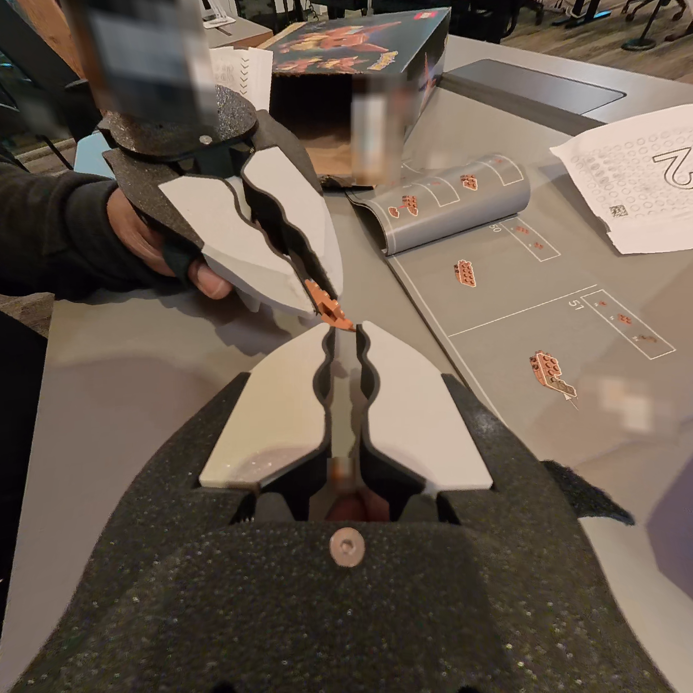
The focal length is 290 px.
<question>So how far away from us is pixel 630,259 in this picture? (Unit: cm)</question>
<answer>21.9 centimeters</answer>
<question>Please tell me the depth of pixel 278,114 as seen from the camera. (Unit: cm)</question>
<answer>46.5 centimeters</answer>
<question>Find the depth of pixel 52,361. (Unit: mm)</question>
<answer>237 millimeters</answer>
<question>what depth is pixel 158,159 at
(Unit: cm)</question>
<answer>13.9 centimeters</answer>
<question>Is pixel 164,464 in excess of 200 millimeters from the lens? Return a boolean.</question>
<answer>False</answer>
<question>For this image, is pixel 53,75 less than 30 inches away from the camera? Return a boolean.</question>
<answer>False</answer>
